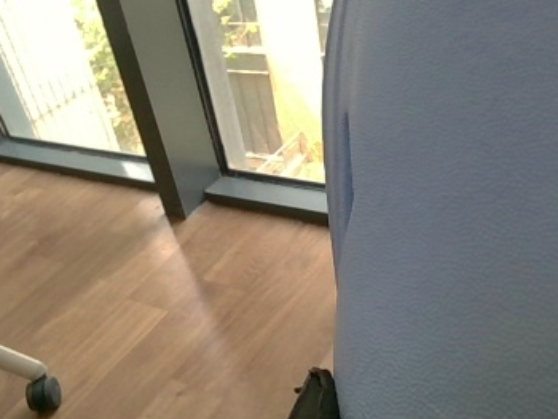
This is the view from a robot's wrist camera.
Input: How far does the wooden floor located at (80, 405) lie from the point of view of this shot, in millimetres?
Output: 1003 mm
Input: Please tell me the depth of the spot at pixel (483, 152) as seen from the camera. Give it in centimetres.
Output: 8 cm
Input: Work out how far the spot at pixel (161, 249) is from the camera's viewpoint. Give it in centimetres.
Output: 138 cm
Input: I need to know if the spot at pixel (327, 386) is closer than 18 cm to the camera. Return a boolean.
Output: true
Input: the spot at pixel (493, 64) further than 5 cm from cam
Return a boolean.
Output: true
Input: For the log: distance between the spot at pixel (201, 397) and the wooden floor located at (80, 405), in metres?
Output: 0.21 m
